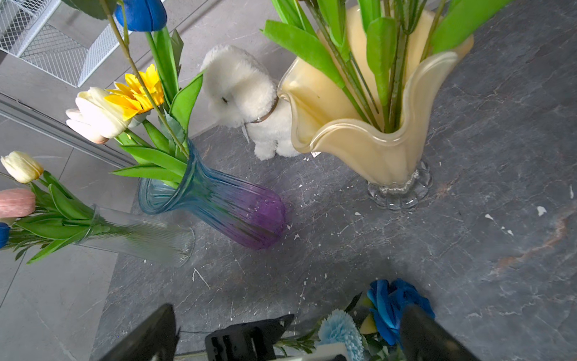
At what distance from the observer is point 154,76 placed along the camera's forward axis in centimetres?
24.2

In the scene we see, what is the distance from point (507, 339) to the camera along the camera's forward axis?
0.245 metres

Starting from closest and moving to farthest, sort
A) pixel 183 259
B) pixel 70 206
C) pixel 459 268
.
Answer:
pixel 459 268
pixel 70 206
pixel 183 259

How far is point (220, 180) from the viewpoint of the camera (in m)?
0.341

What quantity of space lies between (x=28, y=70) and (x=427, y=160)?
2.855 ft

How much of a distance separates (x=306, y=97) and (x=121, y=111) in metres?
0.176

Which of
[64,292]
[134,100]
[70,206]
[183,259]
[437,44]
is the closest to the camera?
[437,44]

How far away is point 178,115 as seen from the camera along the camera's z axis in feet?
0.812

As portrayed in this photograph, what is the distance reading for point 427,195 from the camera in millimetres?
334

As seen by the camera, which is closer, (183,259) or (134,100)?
(134,100)

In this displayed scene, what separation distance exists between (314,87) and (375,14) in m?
0.087

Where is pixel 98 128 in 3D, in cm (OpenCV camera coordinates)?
(-18.0, -4.6, 23.0)

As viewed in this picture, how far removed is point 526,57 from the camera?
0.334 metres

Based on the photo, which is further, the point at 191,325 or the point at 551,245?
the point at 191,325

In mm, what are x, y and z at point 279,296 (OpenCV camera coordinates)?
(-15, 178, 396)

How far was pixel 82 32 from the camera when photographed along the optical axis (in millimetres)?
495

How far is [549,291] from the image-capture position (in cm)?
24.2

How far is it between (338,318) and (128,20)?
338 mm

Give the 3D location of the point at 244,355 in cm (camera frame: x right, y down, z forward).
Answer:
(-3.8, 14.0, 20.8)

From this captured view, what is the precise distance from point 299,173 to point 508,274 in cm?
32.5

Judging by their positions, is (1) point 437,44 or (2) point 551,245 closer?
(1) point 437,44

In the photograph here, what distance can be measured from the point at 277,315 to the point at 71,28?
65.2cm

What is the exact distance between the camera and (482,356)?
25.0 centimetres
